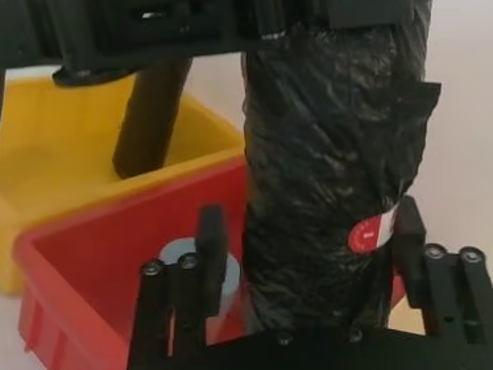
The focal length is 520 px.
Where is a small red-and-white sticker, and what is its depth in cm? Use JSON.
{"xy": [372, 232], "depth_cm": 15.2}
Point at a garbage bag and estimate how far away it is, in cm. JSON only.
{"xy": [339, 102], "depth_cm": 12.1}
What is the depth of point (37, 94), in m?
0.470
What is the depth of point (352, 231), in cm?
14.7
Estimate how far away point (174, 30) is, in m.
0.112
